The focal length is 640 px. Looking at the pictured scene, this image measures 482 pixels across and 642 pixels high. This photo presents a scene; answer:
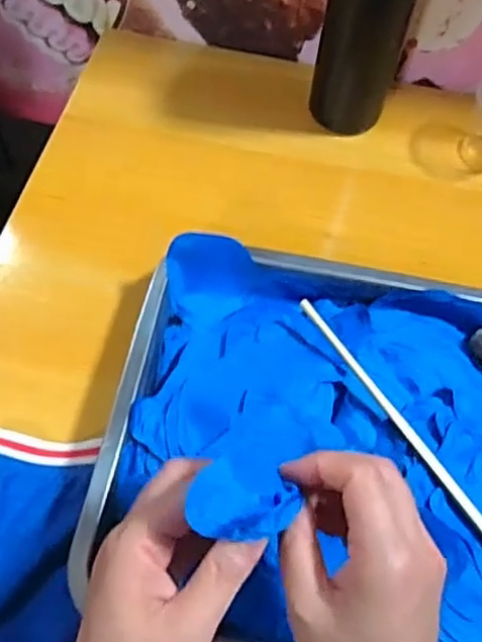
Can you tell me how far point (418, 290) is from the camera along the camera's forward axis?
1.553 feet

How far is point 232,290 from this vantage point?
0.47 meters

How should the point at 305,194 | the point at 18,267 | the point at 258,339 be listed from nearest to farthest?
the point at 258,339
the point at 18,267
the point at 305,194

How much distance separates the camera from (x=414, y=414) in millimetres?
418

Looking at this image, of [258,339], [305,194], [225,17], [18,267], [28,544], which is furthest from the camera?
[225,17]

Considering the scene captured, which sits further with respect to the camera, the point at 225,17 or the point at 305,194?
the point at 225,17

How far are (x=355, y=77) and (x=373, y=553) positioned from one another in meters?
0.44

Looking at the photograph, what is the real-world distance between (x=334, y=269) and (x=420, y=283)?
6.5 cm

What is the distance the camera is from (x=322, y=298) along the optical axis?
1.575 feet

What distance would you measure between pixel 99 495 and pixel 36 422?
3.56 inches

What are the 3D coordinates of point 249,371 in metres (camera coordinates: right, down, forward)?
(0.005, 0.033, 0.426)

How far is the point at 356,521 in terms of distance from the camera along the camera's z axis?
27.5 cm

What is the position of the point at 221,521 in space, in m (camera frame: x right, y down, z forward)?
(-0.008, 0.081, 0.264)

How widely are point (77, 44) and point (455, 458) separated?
0.60 metres

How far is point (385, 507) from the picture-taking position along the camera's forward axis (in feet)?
0.90

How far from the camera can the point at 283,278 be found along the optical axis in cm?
47.3

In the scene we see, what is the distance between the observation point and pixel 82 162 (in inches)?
21.84

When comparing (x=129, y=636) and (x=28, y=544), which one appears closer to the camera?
(x=129, y=636)

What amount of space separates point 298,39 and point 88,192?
286 mm

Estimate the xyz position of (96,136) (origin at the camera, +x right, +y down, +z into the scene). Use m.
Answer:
(-0.132, -0.168, 0.572)

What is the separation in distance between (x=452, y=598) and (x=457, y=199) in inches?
13.42

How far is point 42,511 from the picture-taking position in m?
0.41

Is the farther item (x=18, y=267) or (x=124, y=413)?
(x=18, y=267)
